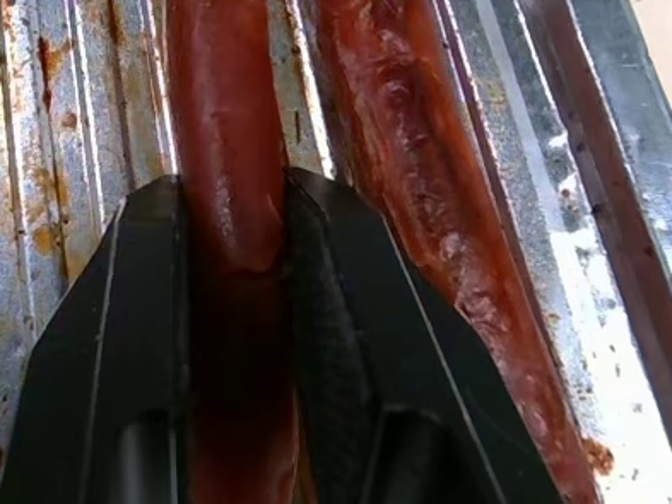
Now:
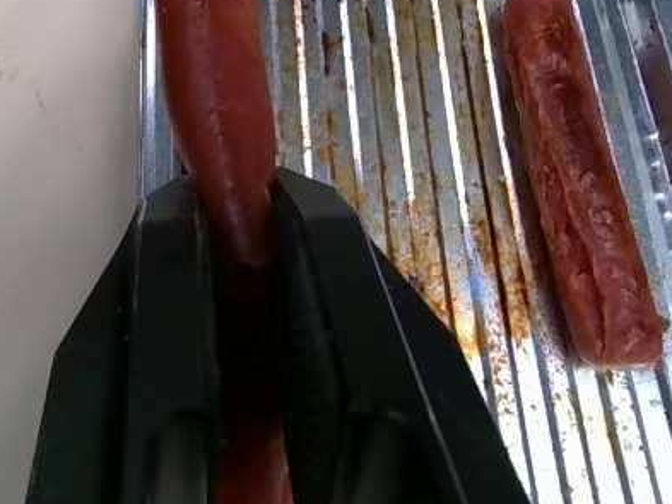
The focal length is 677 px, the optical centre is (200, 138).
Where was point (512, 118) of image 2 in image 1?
[338, 138]
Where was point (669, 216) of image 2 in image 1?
[594, 267]
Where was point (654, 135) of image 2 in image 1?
[559, 138]
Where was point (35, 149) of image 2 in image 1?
out of view
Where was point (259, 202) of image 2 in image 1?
on the gripper
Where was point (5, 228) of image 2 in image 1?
out of view
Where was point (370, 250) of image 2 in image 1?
on the gripper
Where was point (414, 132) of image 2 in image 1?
hidden
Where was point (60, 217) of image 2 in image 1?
out of view
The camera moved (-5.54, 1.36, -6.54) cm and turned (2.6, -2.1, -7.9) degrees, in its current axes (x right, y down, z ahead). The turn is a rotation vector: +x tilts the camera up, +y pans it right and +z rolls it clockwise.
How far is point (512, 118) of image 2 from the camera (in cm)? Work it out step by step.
In image 1: (338, 138)
Lens distortion: small
Without the rotation = (338, 138) rotated by (-2.6, 2.1, 7.9) degrees = (361, 190)
Disparity in x = 361 - 512 = -151 px
Pixels from centre = 361 - 200 = 161 px
Depth = (focal length * move right - pixels from centre * move ahead) / disparity = (677 * (-5.54) - 161 * (-6.54)) / (-151) = (-3750.58 - (-1052.94)) / (-151) = -2697.64 / (-151) = 17.9 cm
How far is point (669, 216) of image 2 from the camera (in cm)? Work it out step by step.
In image 1: (594, 267)
Lens distortion: too large to triangulate
Depth ≈ 16.5 cm
